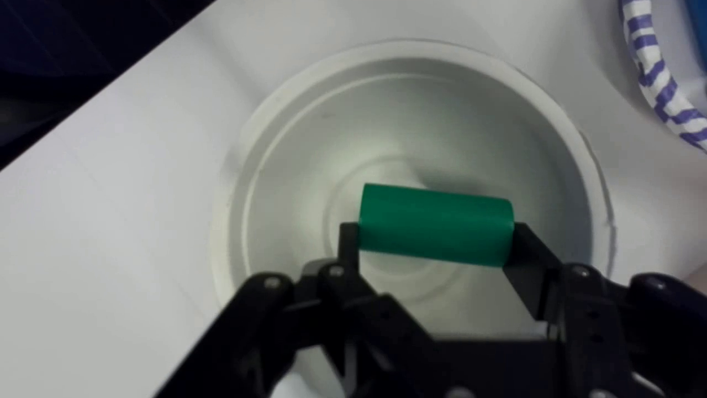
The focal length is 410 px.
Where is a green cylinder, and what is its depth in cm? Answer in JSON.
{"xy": [418, 223], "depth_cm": 16.2}
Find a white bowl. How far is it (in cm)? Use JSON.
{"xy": [413, 114], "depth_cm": 18.7}
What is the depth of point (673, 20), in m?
0.211
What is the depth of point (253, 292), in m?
0.110
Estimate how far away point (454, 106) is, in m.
0.177
